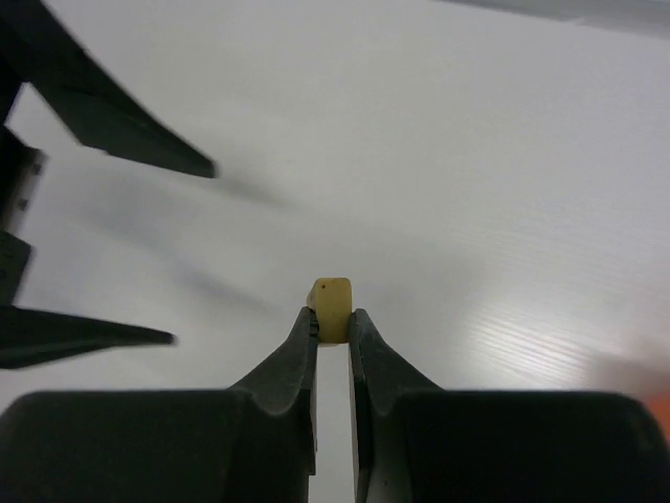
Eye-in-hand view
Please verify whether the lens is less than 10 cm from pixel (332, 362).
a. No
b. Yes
a.

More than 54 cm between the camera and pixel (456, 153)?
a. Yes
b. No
b.

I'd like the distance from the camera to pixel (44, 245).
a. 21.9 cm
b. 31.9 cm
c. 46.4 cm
c.

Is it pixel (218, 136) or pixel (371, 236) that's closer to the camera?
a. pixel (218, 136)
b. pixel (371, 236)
b.

